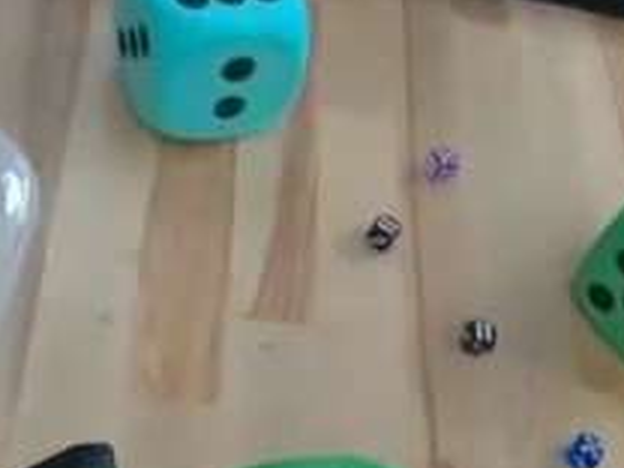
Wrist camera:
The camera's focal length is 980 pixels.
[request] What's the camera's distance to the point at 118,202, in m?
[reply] Close to 0.499 metres.
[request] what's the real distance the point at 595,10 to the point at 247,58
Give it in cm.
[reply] Roughly 30.4 centimetres.
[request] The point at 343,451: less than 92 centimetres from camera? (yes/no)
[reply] yes
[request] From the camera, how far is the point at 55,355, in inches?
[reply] 17.4 inches, roughly.
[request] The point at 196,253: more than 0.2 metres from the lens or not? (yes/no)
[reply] yes
